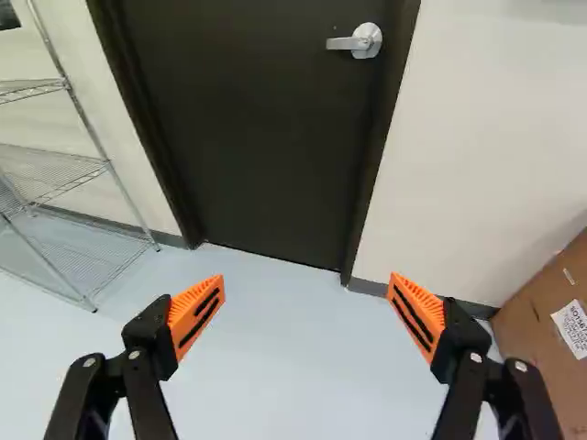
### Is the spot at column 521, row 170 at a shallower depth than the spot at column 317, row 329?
yes

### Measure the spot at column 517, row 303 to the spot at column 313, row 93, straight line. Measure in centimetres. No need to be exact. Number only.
112

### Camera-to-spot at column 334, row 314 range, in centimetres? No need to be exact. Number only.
107

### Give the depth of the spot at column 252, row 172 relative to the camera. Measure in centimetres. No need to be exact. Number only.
98

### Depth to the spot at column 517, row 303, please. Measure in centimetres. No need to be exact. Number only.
85

